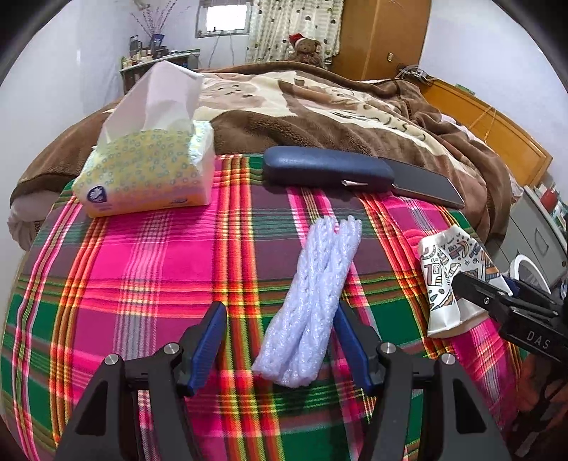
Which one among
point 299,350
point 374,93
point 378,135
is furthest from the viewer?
point 374,93

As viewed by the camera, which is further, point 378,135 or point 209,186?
point 378,135

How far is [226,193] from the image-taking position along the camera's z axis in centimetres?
19.9

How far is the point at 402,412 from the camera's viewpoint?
0.139ft

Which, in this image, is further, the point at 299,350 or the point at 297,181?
the point at 297,181

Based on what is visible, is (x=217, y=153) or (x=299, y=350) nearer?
(x=299, y=350)

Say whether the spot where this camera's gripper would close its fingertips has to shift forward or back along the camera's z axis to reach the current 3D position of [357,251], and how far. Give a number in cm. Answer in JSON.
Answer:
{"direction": "forward", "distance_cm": 4.1}

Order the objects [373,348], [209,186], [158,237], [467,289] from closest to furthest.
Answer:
[373,348] < [467,289] < [158,237] < [209,186]

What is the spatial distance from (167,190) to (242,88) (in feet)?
2.709

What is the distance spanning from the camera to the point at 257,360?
0.094 metres

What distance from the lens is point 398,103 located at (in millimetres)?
929

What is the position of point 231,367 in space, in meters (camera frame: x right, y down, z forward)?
(-0.029, 0.067, 0.108)

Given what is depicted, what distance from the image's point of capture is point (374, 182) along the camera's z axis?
0.213 m

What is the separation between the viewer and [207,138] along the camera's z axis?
18.1 cm

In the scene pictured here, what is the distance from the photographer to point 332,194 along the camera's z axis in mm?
213

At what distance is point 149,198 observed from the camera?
0.156 meters

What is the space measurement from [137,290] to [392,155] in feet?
1.752

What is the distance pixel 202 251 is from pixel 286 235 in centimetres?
6.6

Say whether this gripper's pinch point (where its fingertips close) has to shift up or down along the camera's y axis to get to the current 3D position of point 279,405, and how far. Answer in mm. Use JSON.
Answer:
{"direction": "down", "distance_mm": 51}

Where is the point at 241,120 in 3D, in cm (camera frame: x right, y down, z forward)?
(-7.6, -24.4, 35.9)

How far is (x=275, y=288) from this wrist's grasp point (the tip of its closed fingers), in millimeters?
16

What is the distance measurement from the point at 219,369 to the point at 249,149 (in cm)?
32.9

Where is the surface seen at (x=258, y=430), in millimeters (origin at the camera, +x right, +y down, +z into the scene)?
(-13, 97, 87)

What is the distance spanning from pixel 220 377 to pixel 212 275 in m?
0.069

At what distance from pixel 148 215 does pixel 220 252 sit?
3.35 inches

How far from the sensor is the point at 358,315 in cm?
13.7

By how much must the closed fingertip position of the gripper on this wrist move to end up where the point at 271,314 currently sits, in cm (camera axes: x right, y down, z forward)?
(-0.7, 0.6, 0.2)
